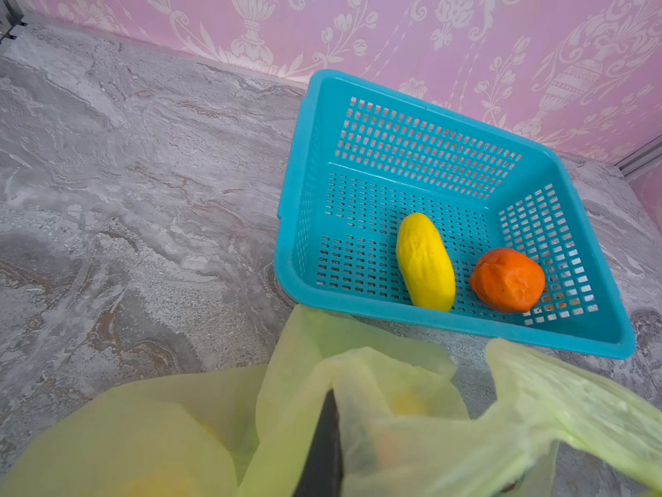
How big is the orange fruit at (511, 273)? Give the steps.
Real span ≈ 6.9 cm
Opposite edges: (494, 309), (522, 253)
Apparent span = √((522 - 494)² + (309 - 253)²) = 63 px
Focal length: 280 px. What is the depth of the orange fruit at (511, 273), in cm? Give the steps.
Distance = focal length × real span / apparent span = 280 × 6.9 / 63 = 30.7 cm
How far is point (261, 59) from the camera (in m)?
0.453
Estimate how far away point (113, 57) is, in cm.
37.2
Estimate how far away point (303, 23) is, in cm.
41.2
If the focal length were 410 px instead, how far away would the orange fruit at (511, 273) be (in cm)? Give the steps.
Distance = focal length × real span / apparent span = 410 × 6.9 / 63 = 44.9 cm
